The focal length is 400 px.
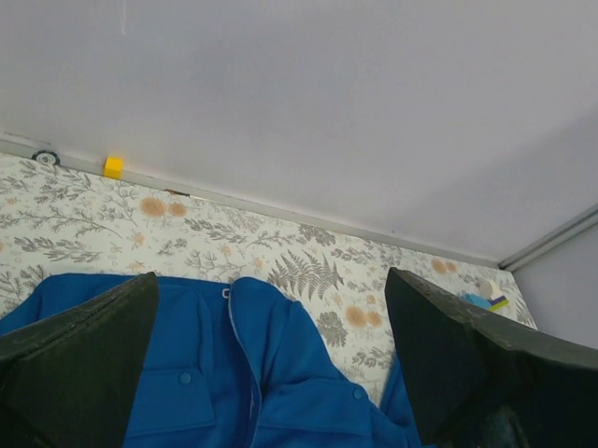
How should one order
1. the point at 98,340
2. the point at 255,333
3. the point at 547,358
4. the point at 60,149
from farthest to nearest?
the point at 60,149
the point at 255,333
the point at 98,340
the point at 547,358

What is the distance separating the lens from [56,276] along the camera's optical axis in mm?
484

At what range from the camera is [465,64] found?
1.867 ft

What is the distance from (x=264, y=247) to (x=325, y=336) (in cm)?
18.0

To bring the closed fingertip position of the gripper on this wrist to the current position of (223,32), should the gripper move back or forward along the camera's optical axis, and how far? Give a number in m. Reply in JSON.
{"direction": "forward", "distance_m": 0.347}

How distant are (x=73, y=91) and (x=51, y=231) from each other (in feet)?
0.65

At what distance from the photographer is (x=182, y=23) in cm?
48.2

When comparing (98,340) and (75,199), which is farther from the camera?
(75,199)

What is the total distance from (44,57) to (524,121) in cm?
71.1

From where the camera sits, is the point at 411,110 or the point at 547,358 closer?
the point at 547,358

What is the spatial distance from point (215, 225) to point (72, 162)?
0.819 feet

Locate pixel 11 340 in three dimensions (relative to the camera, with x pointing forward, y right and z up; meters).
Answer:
(0.078, -0.059, -0.024)

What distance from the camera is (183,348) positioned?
0.51 meters

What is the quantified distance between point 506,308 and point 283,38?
762mm

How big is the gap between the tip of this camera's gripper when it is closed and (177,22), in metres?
0.45

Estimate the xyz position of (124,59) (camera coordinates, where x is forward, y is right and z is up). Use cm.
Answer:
(51.0, -22.7, 21.4)

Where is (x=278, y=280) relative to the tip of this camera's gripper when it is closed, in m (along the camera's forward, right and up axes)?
(0.518, -0.024, -0.074)

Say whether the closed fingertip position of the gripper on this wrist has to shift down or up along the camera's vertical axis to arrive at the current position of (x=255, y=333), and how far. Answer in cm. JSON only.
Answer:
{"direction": "down", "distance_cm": 13.3}

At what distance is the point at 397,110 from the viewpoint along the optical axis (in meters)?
0.62

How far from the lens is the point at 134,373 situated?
0.12 m

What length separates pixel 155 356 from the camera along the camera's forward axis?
49.5 cm

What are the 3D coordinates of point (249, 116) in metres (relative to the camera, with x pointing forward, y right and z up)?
(0.601, -0.076, 0.162)

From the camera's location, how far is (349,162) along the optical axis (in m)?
0.70

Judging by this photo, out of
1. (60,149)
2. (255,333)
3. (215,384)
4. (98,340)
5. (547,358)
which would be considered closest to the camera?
(547,358)

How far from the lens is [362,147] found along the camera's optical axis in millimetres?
674

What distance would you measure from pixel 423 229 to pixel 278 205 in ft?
1.08
